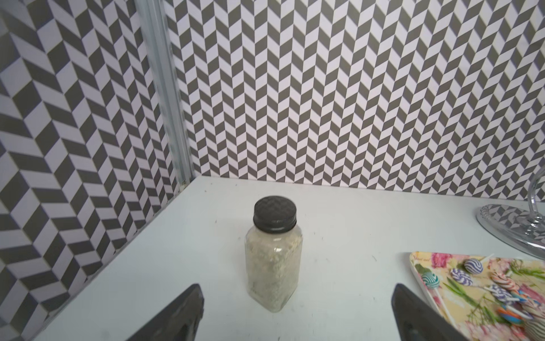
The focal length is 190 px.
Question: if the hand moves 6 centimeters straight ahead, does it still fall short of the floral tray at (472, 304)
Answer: yes

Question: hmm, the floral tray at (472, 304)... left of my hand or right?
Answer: right

